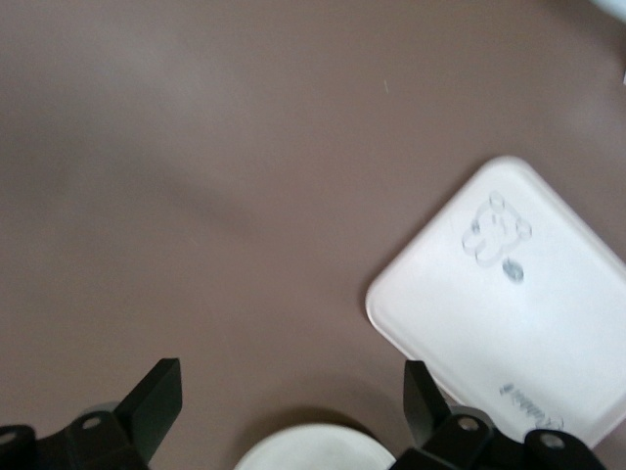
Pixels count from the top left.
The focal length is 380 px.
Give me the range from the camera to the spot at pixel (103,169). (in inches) I'd say 14.5 inches.
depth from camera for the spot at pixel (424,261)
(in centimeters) I'd say 38.4 centimeters.
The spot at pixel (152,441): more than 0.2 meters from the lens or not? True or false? False.
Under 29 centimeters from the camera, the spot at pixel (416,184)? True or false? False.
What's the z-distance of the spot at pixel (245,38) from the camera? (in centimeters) 35.7 centimeters, roughly.
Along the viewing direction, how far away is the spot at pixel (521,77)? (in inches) Looks like 14.7 inches.
